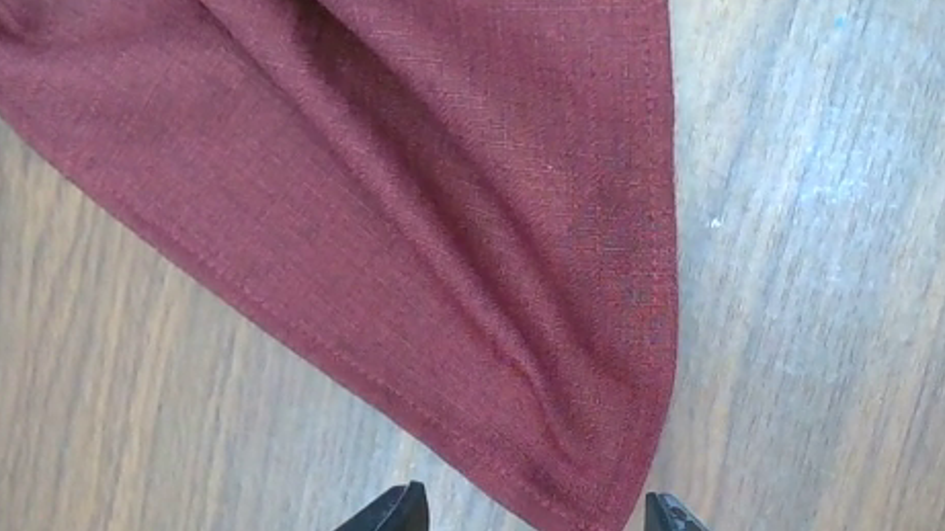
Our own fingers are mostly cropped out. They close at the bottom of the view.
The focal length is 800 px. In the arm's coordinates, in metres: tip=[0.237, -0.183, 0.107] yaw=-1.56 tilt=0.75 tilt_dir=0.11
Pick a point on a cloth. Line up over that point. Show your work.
Cloth: pixel (374, 103)
Going straight down, the gripper lands at: (575, 430)
Gap right in the image ≈ -0.059 m
Gap up in the image ≈ 0.097 m
Image right, in the arm's axes = (cos(yaw), sin(yaw)) = (cos(-1.56), sin(-1.56)) = (0.011, -1.000)
Image up, in the arm's axes = (-sin(yaw), cos(yaw)) = (1.000, 0.011)
Move = gap right * image right + gap up * image up = -0.059 * (0.011, -1.000) + 0.097 * (1.000, 0.011) = (0.096, 0.060) m
Target = tip + move = (0.237, -0.183) + (0.096, 0.060) = (0.333, -0.123) m
Length of the move = sqrt(0.096^2 + 0.060^2) = 0.113 m
Lined up to begin with (within 0.02 m)? 0.113 >= 0.02, so no
